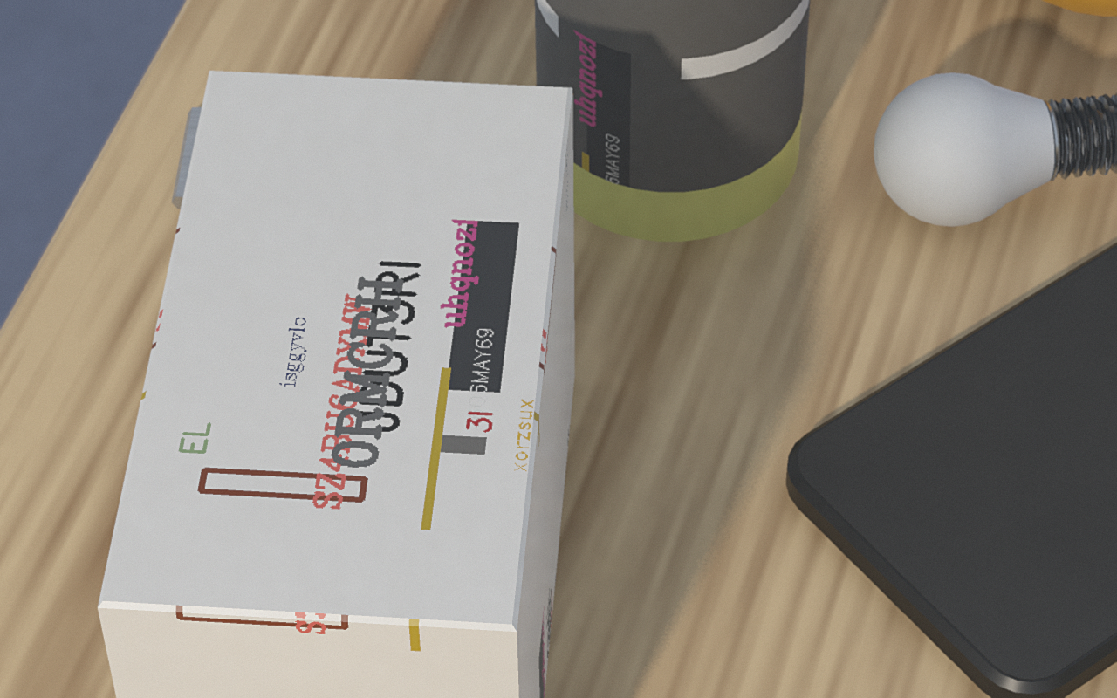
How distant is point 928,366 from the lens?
61.6cm

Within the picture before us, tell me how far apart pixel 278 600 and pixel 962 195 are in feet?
0.658

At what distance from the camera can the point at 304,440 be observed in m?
0.511

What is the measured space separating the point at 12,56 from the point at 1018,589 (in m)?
1.362

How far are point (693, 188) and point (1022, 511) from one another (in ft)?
0.321

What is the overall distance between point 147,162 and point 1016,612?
0.211m

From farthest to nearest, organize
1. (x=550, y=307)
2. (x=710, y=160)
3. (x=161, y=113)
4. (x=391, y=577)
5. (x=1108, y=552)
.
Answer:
(x=161, y=113) > (x=710, y=160) > (x=1108, y=552) > (x=550, y=307) > (x=391, y=577)

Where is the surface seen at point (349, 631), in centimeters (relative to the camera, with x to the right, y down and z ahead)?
(-3.3, 4.4, 49.1)

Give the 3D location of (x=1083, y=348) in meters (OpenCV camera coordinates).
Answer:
(0.103, 0.000, 0.619)

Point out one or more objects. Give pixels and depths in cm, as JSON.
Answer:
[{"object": "bulb", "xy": [985, 146], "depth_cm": 62.9}]

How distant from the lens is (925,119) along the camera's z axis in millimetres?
630

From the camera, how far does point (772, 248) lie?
2.125ft

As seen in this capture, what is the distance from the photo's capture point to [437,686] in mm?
501

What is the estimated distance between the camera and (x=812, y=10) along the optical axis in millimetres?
693

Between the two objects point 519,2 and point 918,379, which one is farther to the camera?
point 519,2

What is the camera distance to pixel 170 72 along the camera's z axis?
26.86 inches

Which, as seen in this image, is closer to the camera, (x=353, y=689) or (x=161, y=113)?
(x=353, y=689)

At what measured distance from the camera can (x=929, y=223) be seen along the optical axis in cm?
65.2
